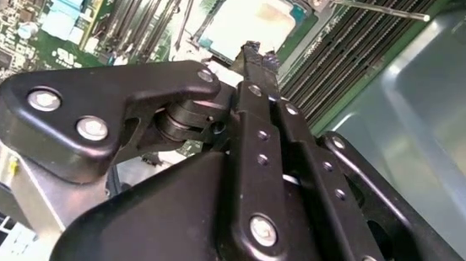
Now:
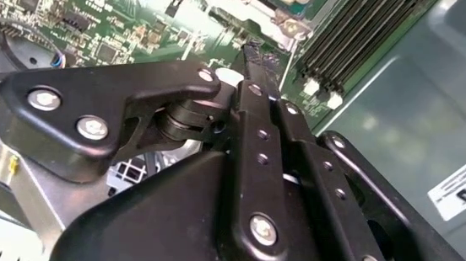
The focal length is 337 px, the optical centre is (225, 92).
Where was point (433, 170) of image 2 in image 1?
hidden
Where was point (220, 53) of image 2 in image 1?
hidden
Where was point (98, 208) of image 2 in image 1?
on the gripper
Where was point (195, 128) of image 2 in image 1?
on the gripper
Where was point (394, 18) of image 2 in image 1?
[349, 78]
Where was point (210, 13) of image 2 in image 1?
hidden
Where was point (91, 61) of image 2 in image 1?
hidden
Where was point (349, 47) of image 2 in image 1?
[308, 103]
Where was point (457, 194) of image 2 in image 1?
out of view
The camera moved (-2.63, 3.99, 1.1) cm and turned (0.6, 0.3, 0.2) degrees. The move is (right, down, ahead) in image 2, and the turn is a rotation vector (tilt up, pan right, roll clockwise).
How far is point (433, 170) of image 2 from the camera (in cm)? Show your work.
In image 1: hidden, so can't triangulate
Estimated depth ≈ 15.6 cm
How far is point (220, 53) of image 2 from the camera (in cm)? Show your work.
In image 1: hidden, so can't triangulate
Estimated depth ≈ 23.3 cm
